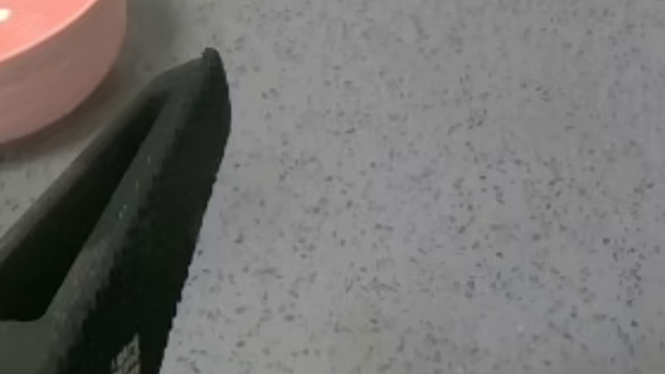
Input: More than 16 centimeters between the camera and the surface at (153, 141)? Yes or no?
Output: No
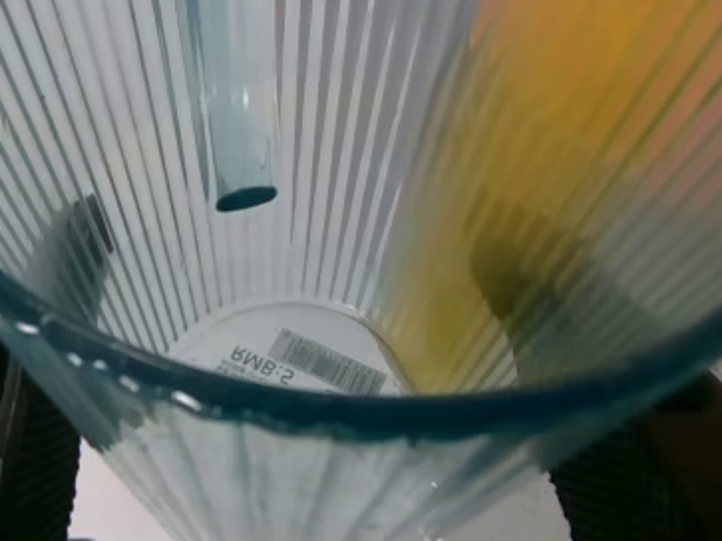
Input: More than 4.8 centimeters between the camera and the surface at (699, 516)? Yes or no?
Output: Yes
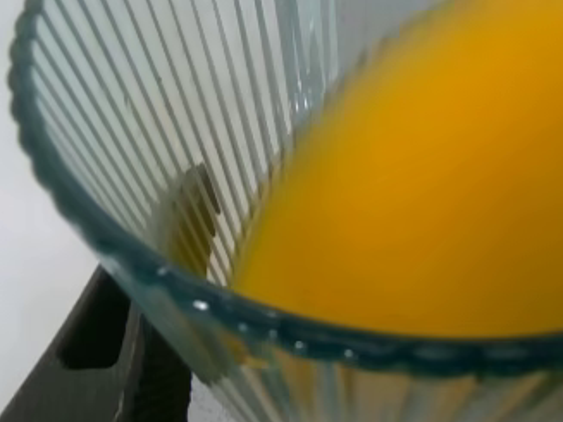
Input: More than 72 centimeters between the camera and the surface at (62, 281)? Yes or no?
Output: No
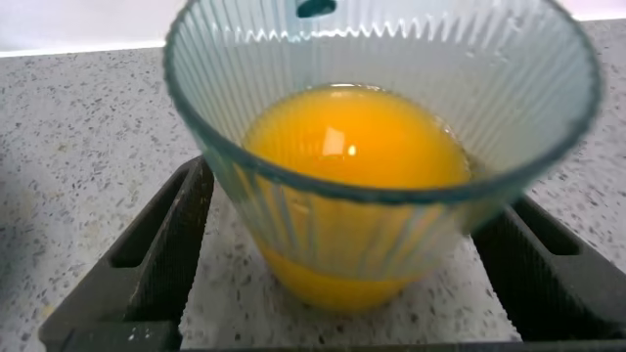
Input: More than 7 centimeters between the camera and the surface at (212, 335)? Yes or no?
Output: Yes
